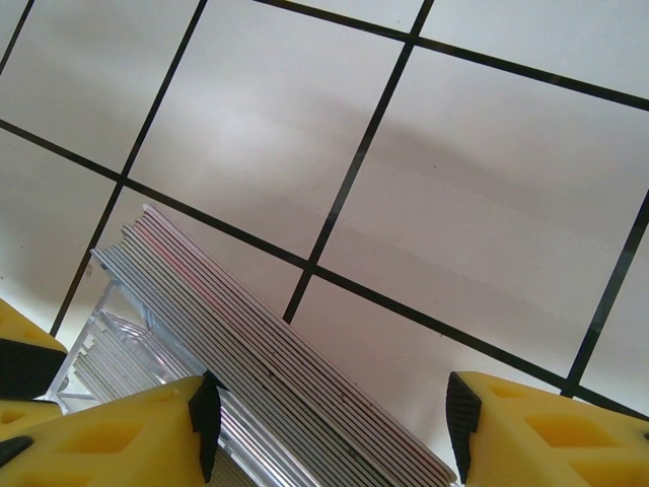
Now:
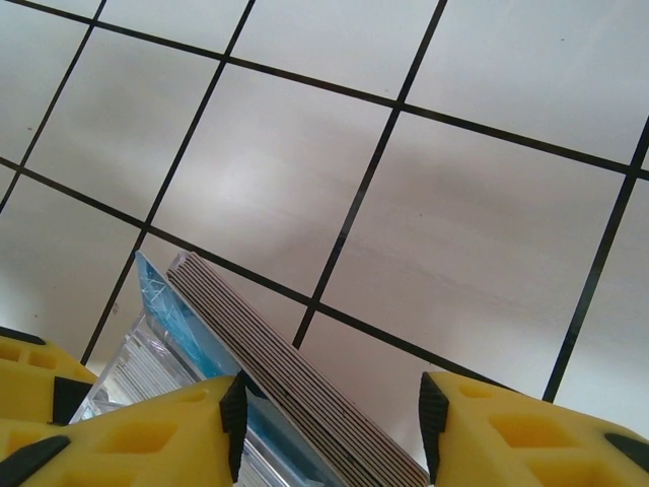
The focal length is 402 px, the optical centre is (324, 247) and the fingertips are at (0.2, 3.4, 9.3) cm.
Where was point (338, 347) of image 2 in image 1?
[337, 315]
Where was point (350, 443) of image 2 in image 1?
[351, 434]
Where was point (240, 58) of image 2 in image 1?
out of view
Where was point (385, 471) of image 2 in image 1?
[396, 467]
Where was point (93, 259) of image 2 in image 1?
[62, 215]
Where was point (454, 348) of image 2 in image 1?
[468, 318]
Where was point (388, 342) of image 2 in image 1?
[395, 310]
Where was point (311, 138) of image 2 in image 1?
[310, 79]
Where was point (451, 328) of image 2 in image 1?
[463, 297]
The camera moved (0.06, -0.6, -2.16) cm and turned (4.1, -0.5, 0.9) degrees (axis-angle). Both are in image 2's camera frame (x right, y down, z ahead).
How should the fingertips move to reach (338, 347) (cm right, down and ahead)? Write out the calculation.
Same point in image 1: (337, 315)
Lens distortion: small
Without the rotation = (337, 315) rotated by (-4.1, 0.5, -0.9) degrees = (342, 345)
Parallax in x = 342 − 338 = 4 px, too small to triangulate
Depth by eye ≈ 17.4 cm
Right of the camera = (x − centre x) × depth ÷ focal length = (338 − 324) × 17.4 ÷ 402 = 0.6 cm
Down from the camera = (y − centre y) × depth ÷ focal length = (347 − 247) × 17.4 ÷ 402 = 4.3 cm
From the fingertips = (right, down, depth) − fingertips = (0.6, 4.3, 17.4) − (0.2, 3.4, 9.3) = (0.4, 0.9, 8.1) cm
If I closed now, would that point be between the fingertips? no
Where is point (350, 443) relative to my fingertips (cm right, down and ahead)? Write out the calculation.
Same point in image 1: (351, 434)
Lens distortion: small
Without the rotation = (351, 434) rotated by (-4.1, 0.5, -0.9) degrees = (359, 470)
Parallax in y = 470 − 443 = 27 px
Pixels from centre = 470 − 247 = 223 px
Depth = (focal length × move down − pixels from centre × move ahead) ÷ parallax = (402 × (-0.6) − 223 × (-2.16)) ÷ 27 = (-241.2 − (-481.68)) ÷ 27 = 240.48 ÷ 27 = 8.9 cm
Right of the camera = (x − centre x) × depth ÷ focal length = (350 − 324) × 8.9 ÷ 402 = 0.6 cm
Down from the camera = (y − centre y) × depth ÷ focal length = (443 − 247) × 8.9 ÷ 402 = 4.3 cm
From the fingertips = (right, down, depth) − fingertips = (0.6, 4.3, 8.9) − (0.2, 3.4, 9.3) = (0.4, 0.9, -0.4) cm
If I closed now, would that point be between the fingertips? yes
